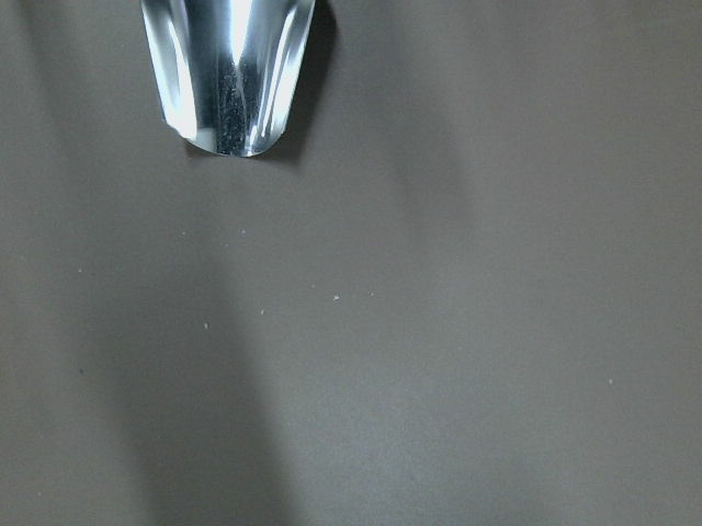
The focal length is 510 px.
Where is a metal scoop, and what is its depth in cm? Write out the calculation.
Pixel: (231, 70)
Edge pixels: (156, 78), (297, 78)
Span in the image = 297 − 156 = 141 px
Real span ≈ 7.8 cm
Distance = focal length × real span / span in the image = 510 × 7.8 / 141 = 28.2 cm
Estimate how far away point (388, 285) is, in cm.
31.4
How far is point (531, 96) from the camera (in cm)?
31.1
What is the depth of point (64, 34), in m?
0.303
